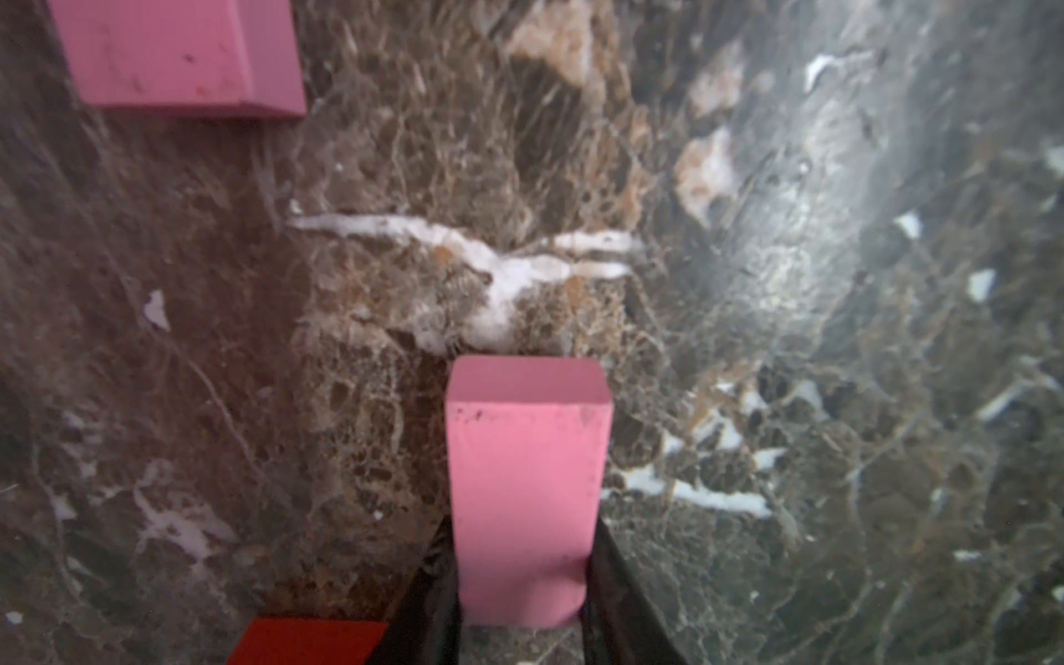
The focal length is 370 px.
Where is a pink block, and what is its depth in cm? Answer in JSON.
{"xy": [530, 409], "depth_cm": 6.0}
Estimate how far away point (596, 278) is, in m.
0.08
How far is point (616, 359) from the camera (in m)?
0.08
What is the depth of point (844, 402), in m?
0.08
